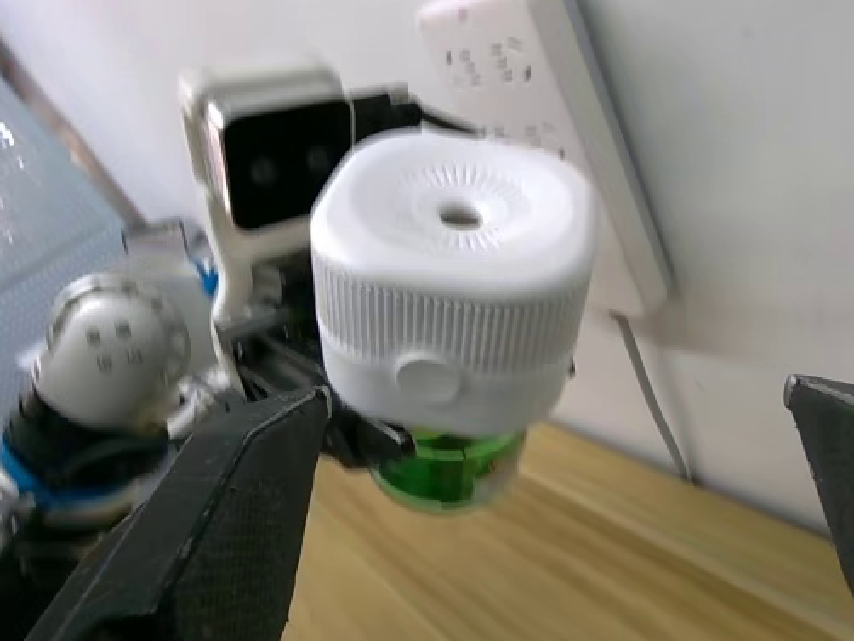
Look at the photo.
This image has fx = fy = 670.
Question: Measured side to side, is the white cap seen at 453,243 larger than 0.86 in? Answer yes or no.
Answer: Yes

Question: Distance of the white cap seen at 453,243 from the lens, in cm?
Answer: ~11.4 cm

